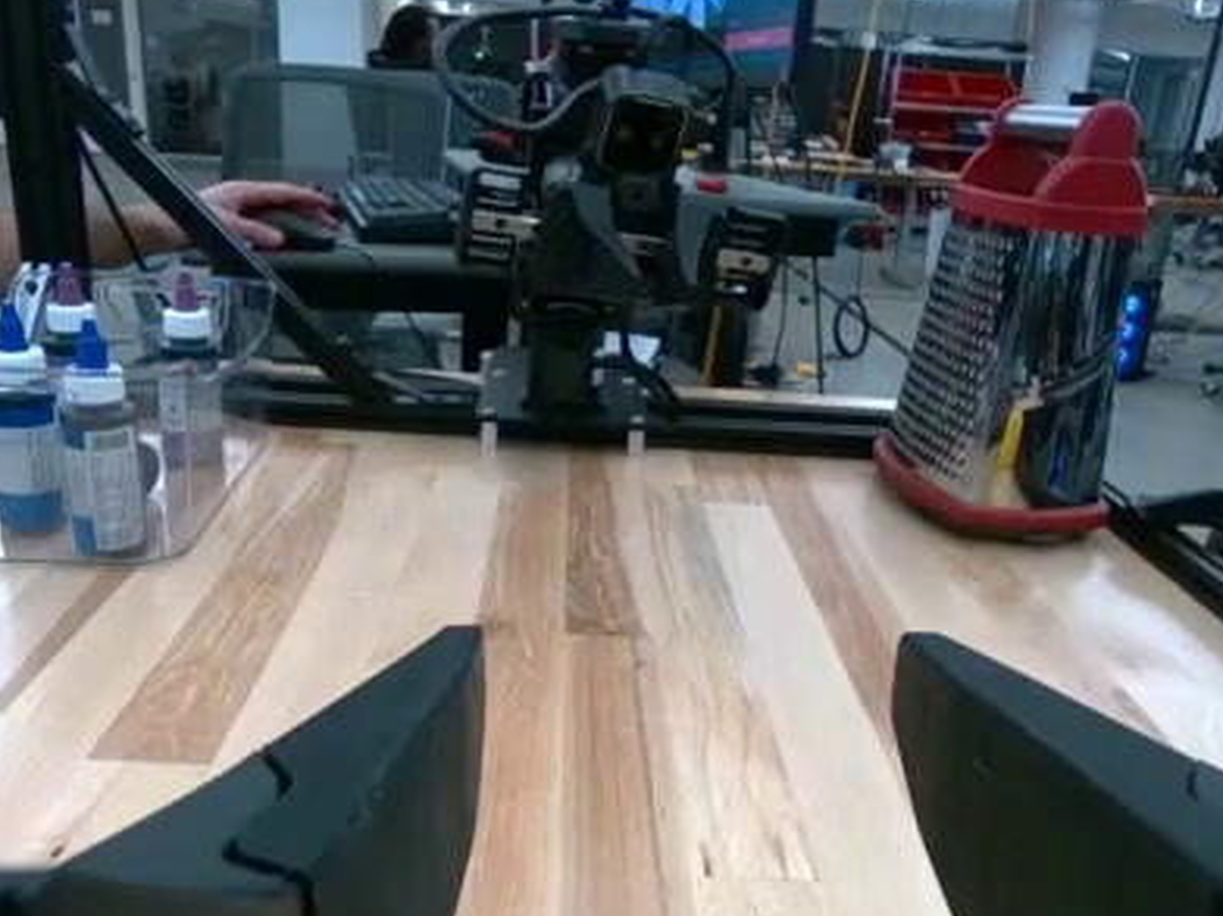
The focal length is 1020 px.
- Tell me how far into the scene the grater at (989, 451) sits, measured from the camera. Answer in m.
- Roughly 0.626 metres.
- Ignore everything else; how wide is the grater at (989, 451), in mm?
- Something like 117 millimetres.
